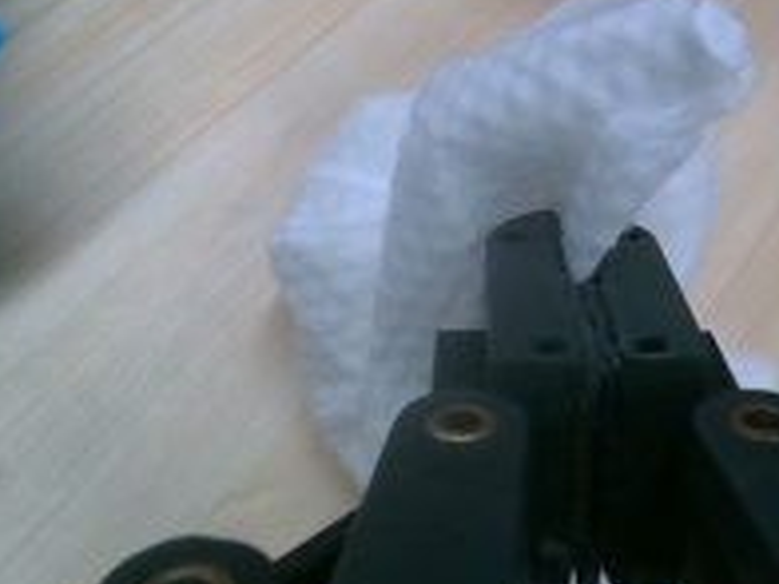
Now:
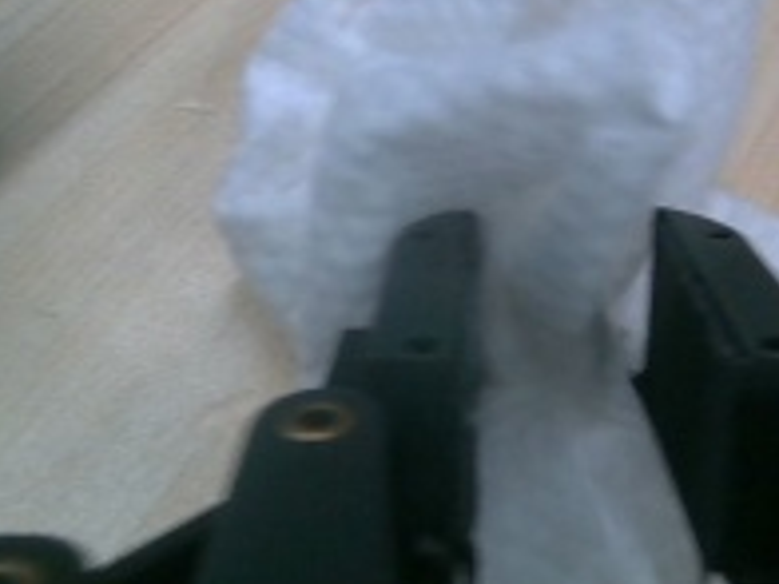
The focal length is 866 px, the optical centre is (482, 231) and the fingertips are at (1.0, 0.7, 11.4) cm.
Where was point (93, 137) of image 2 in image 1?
[142, 222]
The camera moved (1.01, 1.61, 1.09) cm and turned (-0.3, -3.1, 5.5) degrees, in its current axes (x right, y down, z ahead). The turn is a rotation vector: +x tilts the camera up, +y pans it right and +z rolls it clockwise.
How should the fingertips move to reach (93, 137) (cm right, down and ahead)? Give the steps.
Same point in image 1: (142, 222)
Lens distortion: small
Without the rotation = (142, 222) rotated by (0.3, 3.1, -5.5) degrees = (195, 247)
Disparity in y = 247 - 137 = 110 px
Pixels from centre = 247 - 231 = 16 px
Depth = (focal length * move down - pixels from centre * move ahead) / disparity = (866 * 1.61 - 16 * 1.09) / 110 = (1394.26 - 17.44) / 110 = 1376.82 / 110 = 12.5 cm
Right of the camera = (x - centre x) * depth / focal length = (93 - 482) * 12.5 / 866 = -5.6 cm
Down from the camera = (y - centre y) * depth / focal length = (137 - 231) * 12.5 / 866 = -1.4 cm
From the fingertips = (right, down, depth) - fingertips = (-5.6, -1.4, 12.5) - (1.0, 0.7, 11.4) = (-6.6, -2.1, 1.1) cm
If I closed now, would that point be between the fingertips? no
